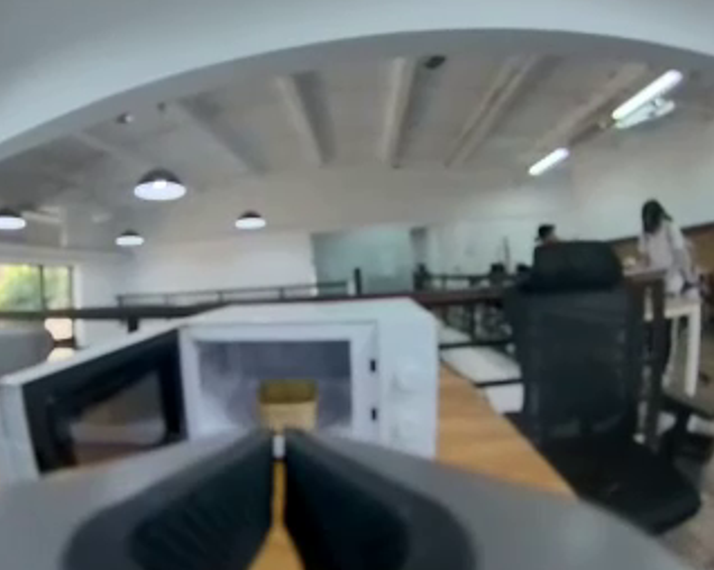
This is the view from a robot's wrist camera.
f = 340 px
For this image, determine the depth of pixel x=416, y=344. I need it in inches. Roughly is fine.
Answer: 19 in
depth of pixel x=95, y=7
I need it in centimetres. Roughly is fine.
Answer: 130 cm
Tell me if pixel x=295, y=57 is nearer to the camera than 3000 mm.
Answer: yes
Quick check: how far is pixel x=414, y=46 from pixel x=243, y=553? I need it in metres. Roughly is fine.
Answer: 1.83 m
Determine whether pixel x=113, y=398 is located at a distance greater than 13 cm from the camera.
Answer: yes
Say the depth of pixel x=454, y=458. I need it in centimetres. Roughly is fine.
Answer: 56 cm
